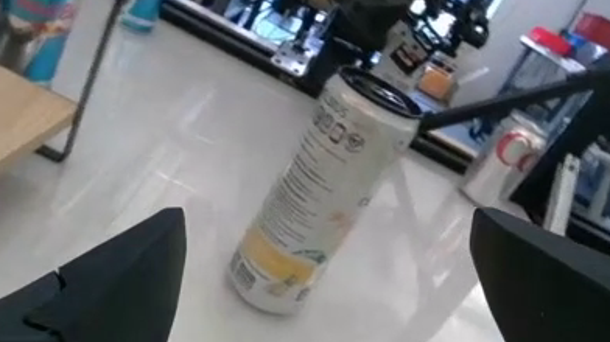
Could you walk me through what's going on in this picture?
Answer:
A tall, pale container with printing on its side stands on a glossy white surface, between two dark gripper fingers. Behind it are dark bars, some mechanical-looking parts and other items, and part of a light wooden piece shows at the left. The view is tilted, so everything seems to lean.
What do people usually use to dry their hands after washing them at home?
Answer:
A towel
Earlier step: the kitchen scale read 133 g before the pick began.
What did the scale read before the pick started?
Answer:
133 g
Camera-to-can at (318, 191) range?
Answer:
Roughly 0.286 m
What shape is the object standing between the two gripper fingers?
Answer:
It is a tall, slim cylinder.
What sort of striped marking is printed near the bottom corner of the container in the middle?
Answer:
Barcode
